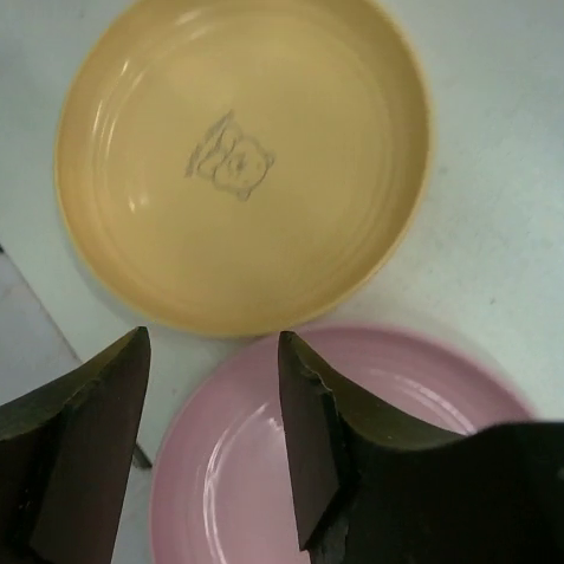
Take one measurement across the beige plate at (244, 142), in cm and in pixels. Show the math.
True size ~ 19.1 cm
Edge pixels: (56, 167), (426, 167)
Apparent size = 426 - 56 = 370 px
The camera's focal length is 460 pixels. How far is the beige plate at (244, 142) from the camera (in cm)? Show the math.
Distance from the camera = focal length * true size / apparent size = 460 * 19.1 / 370 = 23.7 cm
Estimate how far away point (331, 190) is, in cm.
24.2
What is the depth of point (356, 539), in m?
0.066
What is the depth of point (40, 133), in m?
0.287
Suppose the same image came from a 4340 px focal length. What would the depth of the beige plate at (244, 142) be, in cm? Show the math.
Distance from the camera = focal length * true size / apparent size = 4340 * 19.1 / 370 = 224.0 cm
